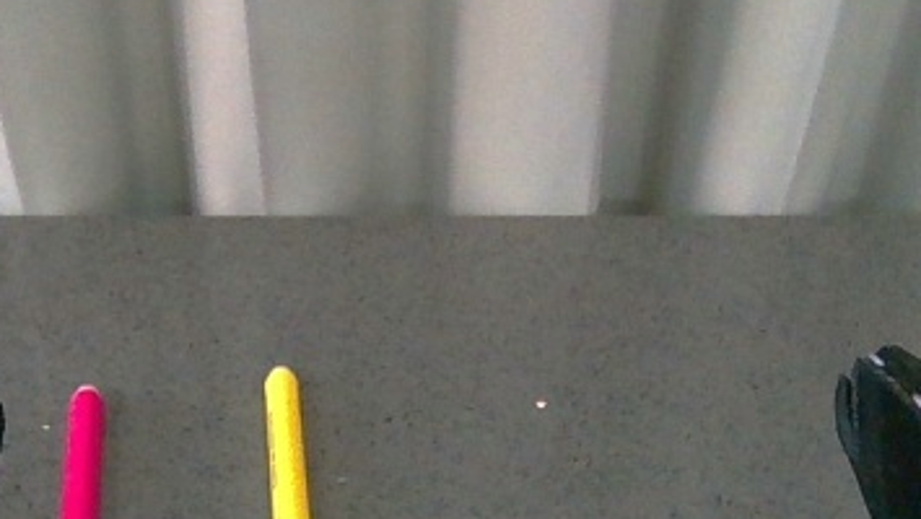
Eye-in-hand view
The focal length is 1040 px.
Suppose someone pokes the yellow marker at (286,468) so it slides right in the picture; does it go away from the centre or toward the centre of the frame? toward the centre
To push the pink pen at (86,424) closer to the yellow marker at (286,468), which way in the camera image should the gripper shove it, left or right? right
